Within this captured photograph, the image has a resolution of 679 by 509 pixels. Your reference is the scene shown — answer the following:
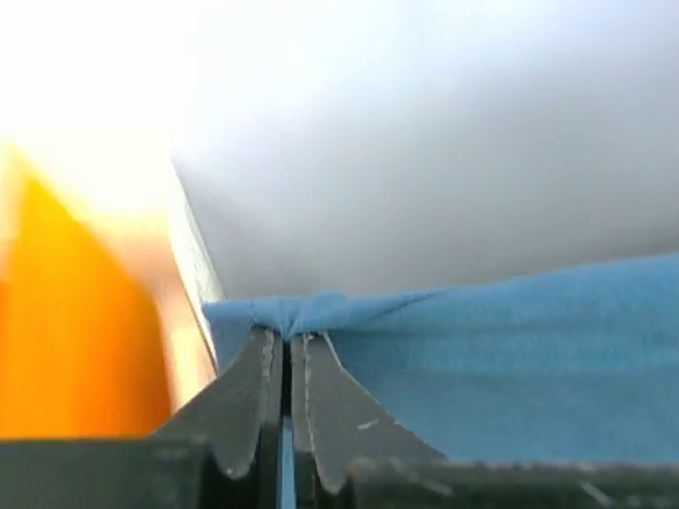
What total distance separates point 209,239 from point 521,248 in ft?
0.848

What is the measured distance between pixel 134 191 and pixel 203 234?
60 millimetres

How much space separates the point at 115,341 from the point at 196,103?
0.144 metres

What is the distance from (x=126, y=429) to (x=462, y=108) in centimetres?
26.4

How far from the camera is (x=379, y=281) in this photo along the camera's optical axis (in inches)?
20.09

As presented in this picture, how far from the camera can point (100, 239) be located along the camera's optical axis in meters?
0.371

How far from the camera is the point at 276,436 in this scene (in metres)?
0.083

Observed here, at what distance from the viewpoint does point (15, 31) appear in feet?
0.854

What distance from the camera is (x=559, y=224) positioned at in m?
0.513

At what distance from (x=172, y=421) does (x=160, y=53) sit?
0.803 ft

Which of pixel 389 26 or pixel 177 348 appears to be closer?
pixel 389 26

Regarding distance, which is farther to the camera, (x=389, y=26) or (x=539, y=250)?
(x=539, y=250)

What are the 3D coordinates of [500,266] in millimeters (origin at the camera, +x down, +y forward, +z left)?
(10, 544, -133)

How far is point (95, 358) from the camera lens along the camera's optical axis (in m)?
0.331

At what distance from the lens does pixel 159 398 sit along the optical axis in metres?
0.395

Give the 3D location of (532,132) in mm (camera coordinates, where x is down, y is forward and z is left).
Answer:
(-77, 413, -121)

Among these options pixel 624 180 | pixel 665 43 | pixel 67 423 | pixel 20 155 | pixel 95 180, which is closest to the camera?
pixel 67 423

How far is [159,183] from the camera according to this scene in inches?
14.04

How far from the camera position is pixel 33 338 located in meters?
0.283

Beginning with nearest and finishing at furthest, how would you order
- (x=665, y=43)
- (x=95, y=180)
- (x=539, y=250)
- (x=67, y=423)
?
(x=67, y=423), (x=95, y=180), (x=665, y=43), (x=539, y=250)

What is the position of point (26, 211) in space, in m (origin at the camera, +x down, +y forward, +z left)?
(-0.022, 0.309, 0.158)

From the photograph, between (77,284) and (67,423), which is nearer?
(67,423)

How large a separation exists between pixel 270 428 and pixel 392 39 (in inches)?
10.80
